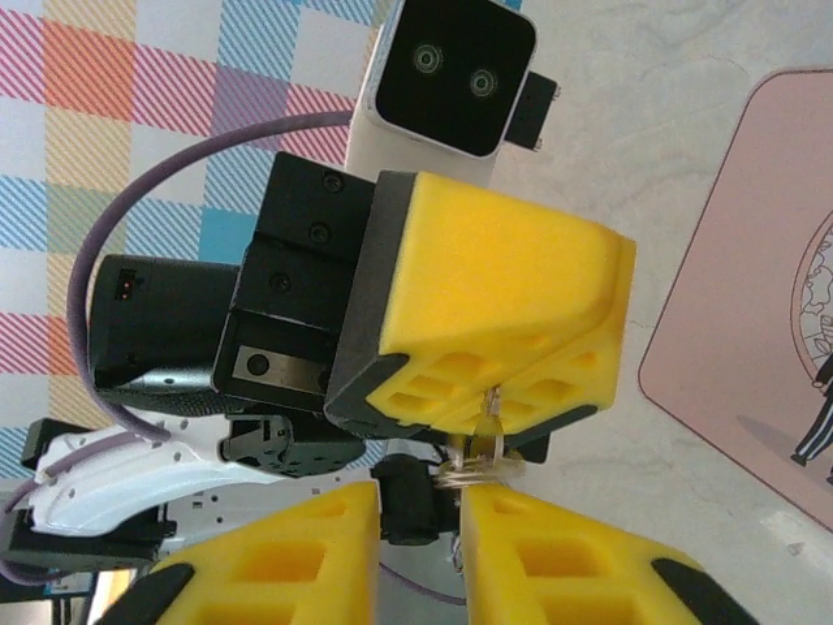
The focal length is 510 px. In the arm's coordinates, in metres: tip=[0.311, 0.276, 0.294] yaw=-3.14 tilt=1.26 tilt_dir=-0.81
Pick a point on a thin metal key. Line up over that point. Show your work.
Thin metal key: at (493, 414)
Spot straight below the gripper: right of the picture
Gap right in the picture ≈ 0.004 m
Gap up in the picture ≈ 0.016 m
Picture right, in the arm's axes = (cos(yaw), sin(yaw)) = (cos(-3.14), sin(-3.14)) = (-1.000, -0.002)
Picture up, in the arm's axes = (-sin(yaw), cos(yaw)) = (0.002, -1.000)
Move = gap right × picture right + gap up × picture up = 0.004 × (-1.000, -0.002) + 0.016 × (0.002, -1.000) = (-0.004, -0.016) m
Target = tip + move = (0.311, 0.276) + (-0.004, -0.016) = (0.307, 0.260) m
Length of the move = √((-0.004)² + (-0.016)²) = 0.016 m
Lined up before moving (within 0.02 m)? 0.016 < 0.02, so yes
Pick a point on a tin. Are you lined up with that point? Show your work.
Tin: at (768, 314)
Spot straight below the gripper: right of the picture
Gap right in the picture ≈ -0.045 m
Gap up in the picture ≈ 0.073 m
Picture right, in the arm's axes = (cos(yaw), sin(yaw)) = (cos(-3.14), sin(-3.14)) = (-1.000, -0.002)
Picture up, in the arm's axes = (-sin(yaw), cos(yaw)) = (0.002, -1.000)
Move = gap right × picture right + gap up × picture up = -0.045 × (-1.000, -0.002) + 0.073 × (0.002, -1.000) = (0.045, -0.073) m
Target = tip + move = (0.311, 0.276) + (0.045, -0.073) = (0.356, 0.203) m
Length of the move = √(0.045² + (-0.073)²) = 0.086 m
Lined up (within 0.02 m)? 0.086 ≥ 0.02, so no
